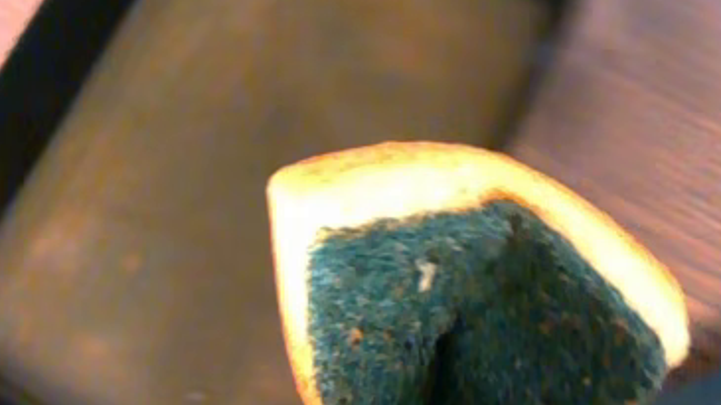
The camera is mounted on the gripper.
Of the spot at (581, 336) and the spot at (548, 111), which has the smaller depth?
the spot at (581, 336)
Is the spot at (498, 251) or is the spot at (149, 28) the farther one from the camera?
the spot at (149, 28)
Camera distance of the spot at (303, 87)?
approximately 279 millimeters
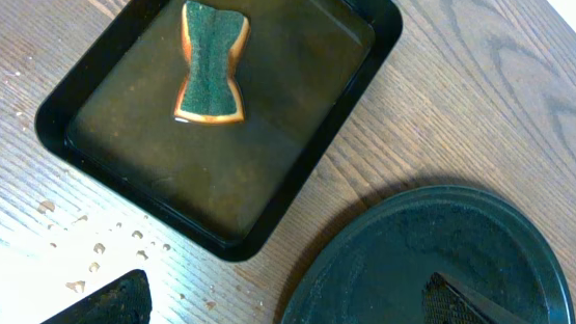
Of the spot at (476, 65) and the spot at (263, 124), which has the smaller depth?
the spot at (263, 124)
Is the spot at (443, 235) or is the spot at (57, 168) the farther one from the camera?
the spot at (443, 235)
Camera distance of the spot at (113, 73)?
approximately 273 millimeters
